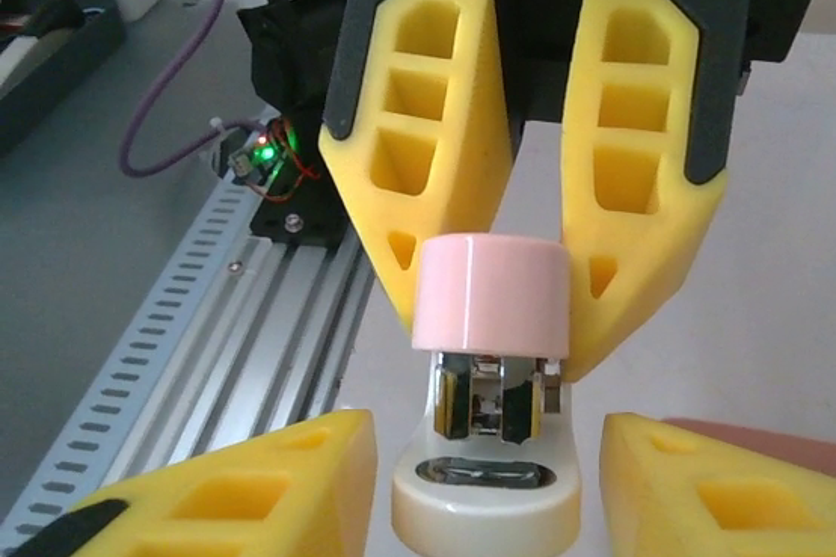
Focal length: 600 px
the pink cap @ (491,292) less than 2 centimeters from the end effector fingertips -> No.
